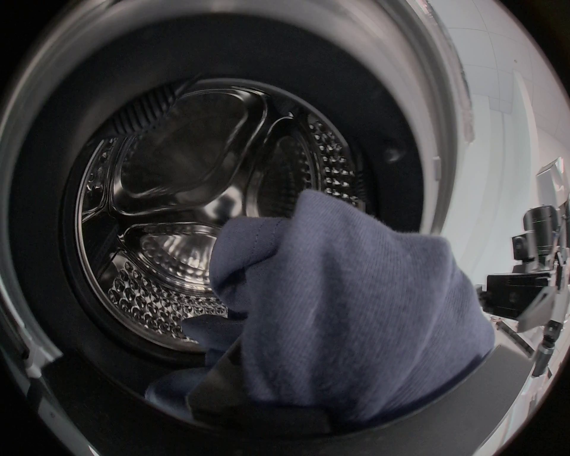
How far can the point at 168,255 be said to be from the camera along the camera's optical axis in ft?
0.97

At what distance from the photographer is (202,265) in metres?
0.34

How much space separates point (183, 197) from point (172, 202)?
0.02 m

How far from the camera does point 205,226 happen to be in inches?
12.05

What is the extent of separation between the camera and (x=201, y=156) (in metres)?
0.25

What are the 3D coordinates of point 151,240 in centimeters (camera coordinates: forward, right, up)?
(27.1, -29.2, -2.9)

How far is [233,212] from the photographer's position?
1.035ft

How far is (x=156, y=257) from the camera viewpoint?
0.28 meters

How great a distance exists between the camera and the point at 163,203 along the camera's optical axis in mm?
254

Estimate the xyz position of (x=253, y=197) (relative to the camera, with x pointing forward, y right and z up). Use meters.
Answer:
(0.320, -0.065, 0.064)

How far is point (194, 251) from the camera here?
0.32 m

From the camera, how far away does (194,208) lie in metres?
0.28

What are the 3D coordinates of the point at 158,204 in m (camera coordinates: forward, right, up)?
(0.252, -0.252, 0.045)
